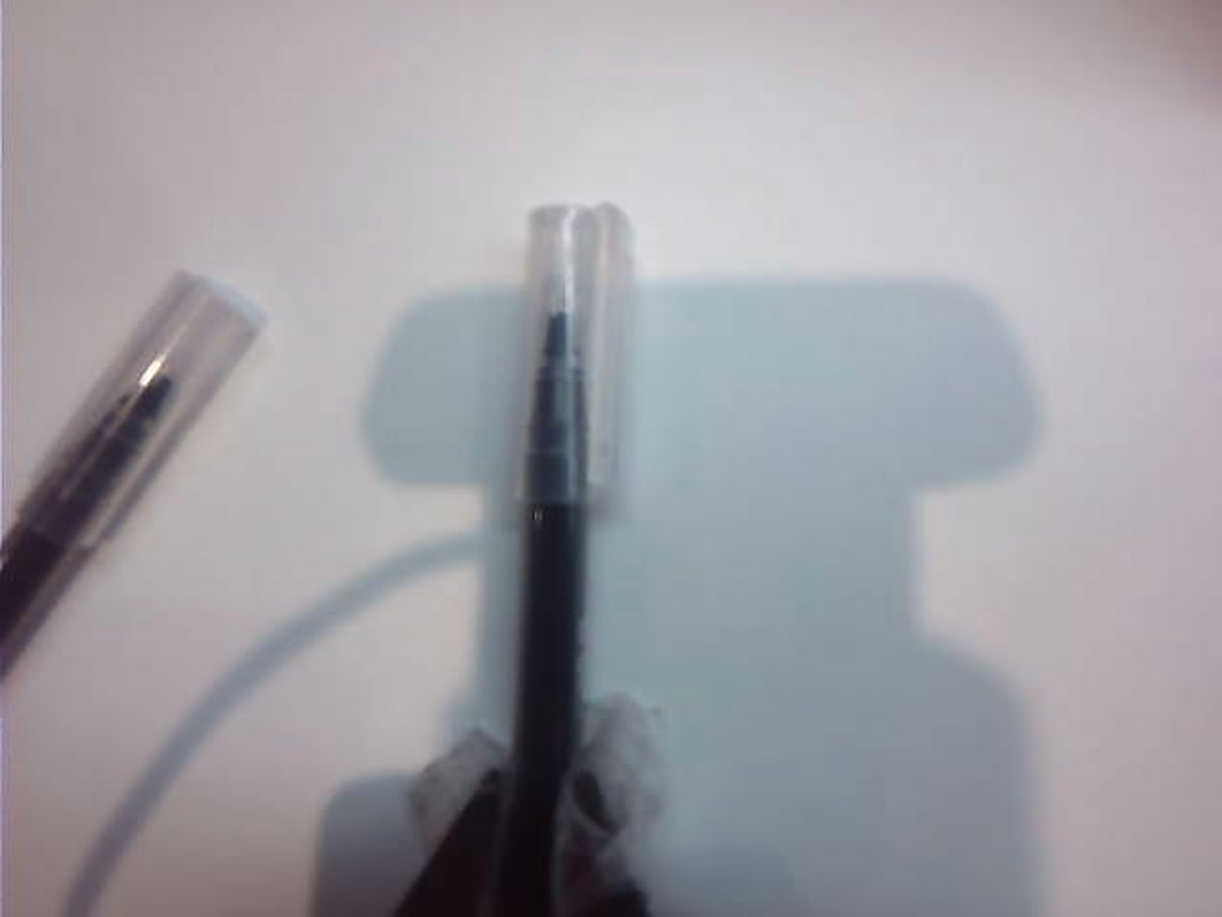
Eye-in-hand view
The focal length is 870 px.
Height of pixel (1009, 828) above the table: 0 millimeters
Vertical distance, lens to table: 105 millimeters
